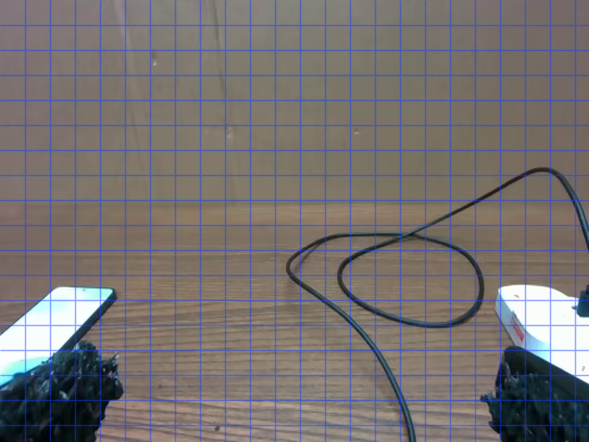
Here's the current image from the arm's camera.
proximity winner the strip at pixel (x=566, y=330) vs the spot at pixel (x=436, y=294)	The strip at pixel (x=566, y=330).
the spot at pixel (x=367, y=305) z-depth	15.7 in.
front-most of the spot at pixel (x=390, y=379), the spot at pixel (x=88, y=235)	The spot at pixel (x=390, y=379).
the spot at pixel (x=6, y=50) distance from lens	23.3 in.
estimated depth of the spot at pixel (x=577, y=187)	22.9 in.
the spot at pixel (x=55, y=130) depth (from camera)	25.1 in.
